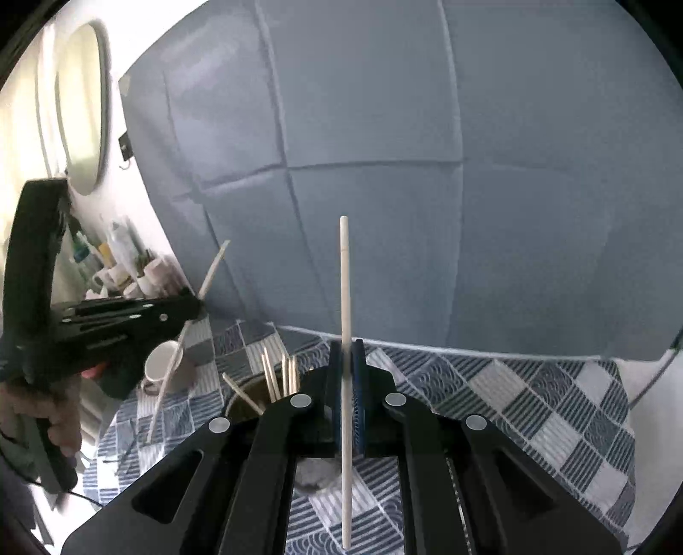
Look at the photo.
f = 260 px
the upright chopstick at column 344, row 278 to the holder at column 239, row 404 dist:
7.5 inches
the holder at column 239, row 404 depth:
9.4 inches
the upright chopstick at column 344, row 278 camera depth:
5.7 inches
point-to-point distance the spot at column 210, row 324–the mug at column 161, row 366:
6.9 inches
